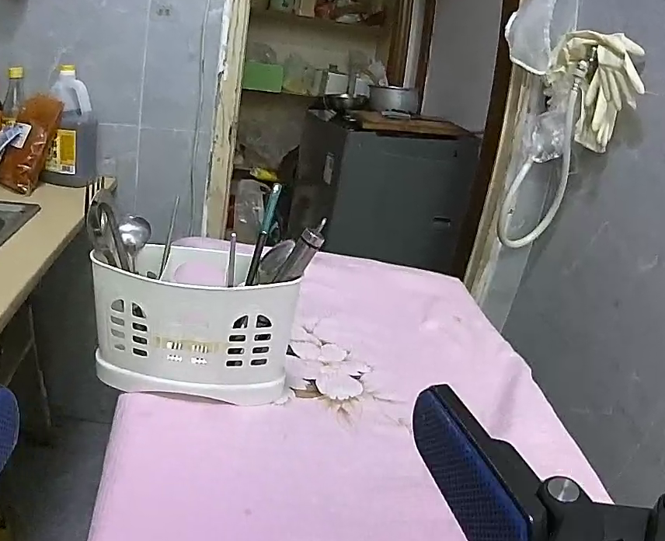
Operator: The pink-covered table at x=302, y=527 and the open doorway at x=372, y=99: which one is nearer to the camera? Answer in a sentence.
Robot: The pink-covered table is nearer.
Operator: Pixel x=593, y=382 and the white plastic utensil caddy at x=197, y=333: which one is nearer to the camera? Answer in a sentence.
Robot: The white plastic utensil caddy at x=197, y=333 is nearer.
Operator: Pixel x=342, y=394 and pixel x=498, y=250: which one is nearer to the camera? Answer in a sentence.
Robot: Pixel x=342, y=394 is nearer.
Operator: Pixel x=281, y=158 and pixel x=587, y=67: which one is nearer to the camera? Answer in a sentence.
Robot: Pixel x=587, y=67 is nearer.
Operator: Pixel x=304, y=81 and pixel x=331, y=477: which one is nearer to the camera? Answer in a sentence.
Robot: Pixel x=331, y=477 is nearer.
